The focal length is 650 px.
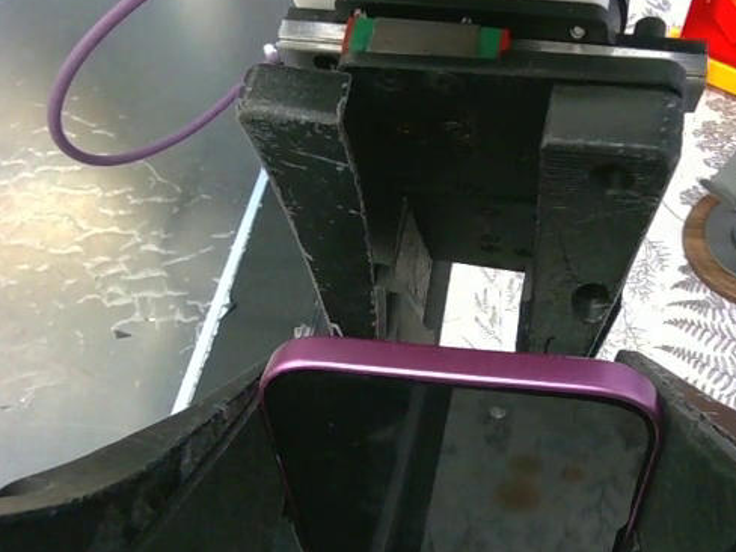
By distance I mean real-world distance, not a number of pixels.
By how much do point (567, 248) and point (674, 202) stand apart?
34.3 cm

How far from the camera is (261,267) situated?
0.437m

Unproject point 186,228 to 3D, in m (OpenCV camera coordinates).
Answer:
(-0.120, -0.032, 0.463)

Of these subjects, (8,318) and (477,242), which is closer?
(477,242)

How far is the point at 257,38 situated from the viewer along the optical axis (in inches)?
21.88

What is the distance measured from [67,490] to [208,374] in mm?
333

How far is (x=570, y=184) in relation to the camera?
0.108 metres

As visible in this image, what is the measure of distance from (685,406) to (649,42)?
0.208 ft

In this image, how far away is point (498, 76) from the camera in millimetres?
109

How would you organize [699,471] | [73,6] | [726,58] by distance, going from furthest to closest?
1. [73,6]
2. [726,58]
3. [699,471]

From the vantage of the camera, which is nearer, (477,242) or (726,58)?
(477,242)

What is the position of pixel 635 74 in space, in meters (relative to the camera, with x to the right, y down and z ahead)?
(0.044, -0.033, 0.103)

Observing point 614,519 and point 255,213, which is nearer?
point 614,519

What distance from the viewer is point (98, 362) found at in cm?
42.1

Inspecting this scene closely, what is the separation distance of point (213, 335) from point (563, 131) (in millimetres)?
343

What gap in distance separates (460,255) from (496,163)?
49mm

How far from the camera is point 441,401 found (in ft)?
0.356

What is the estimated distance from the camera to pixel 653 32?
0.113 m

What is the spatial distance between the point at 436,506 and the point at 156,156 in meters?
0.433

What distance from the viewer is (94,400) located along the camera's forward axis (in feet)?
1.337

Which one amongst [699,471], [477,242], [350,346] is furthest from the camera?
[477,242]

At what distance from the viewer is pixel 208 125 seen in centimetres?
51.1

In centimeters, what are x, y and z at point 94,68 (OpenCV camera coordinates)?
(-21.7, -16.7, 56.3)
